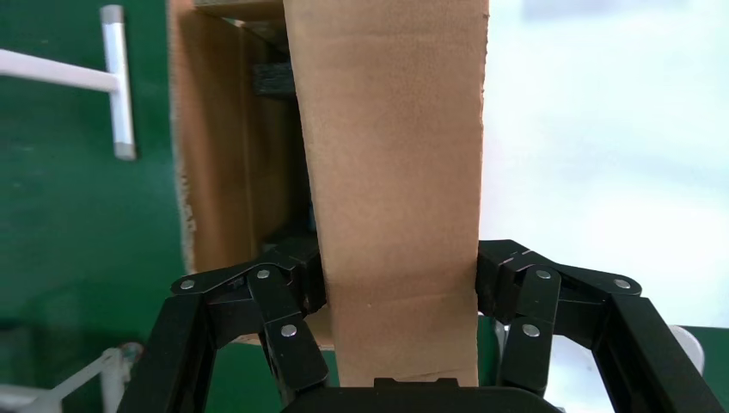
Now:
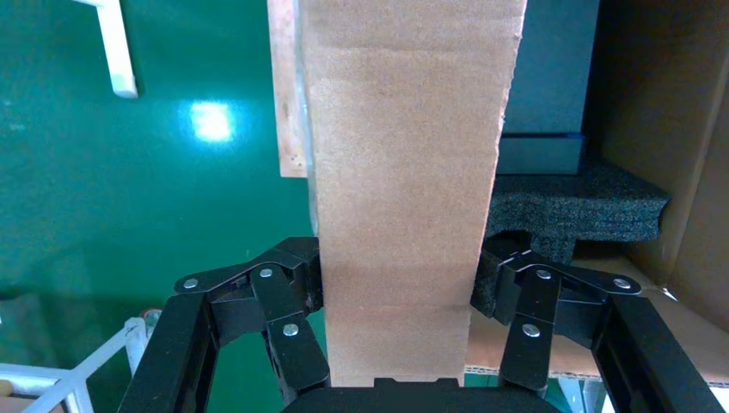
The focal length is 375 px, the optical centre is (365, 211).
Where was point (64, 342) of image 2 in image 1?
[46, 374]
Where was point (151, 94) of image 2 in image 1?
[147, 158]
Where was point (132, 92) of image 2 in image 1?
[131, 156]
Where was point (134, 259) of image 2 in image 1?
[119, 296]
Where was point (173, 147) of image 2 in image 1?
[159, 201]
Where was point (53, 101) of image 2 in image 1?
[67, 161]
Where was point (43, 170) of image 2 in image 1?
[50, 217]
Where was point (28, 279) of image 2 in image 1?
[23, 313]
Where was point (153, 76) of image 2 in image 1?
[148, 144]
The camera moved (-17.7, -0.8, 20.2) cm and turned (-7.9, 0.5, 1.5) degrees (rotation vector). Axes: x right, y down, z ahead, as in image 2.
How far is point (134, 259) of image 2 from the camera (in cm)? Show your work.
In image 1: (119, 296)
Lens distortion: small
With the camera's turn undone = (119, 296) rotated by (7.9, -0.5, -1.5) degrees = (121, 250)
Shift in x = 121 - 134 = -13 px
Pixels from centre = 121 - 365 = -244 px
Depth = (focal length * move right - pixels from centre * move ahead) / shift = (375 * (-17.7) - (-244) * 20.2) / (-13) = (-6637.5 - (-4928.8)) / (-13) = -1708.7 / (-13) = 131.4 cm
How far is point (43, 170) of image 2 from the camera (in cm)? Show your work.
In image 1: (50, 217)
Lens distortion: small
With the camera's turn undone = (50, 217) rotated by (7.9, -0.5, -1.5) degrees = (42, 173)
Shift in y = 173 - 170 = 3 px, too small to triangulate
Estimated depth ~ 120.9 cm
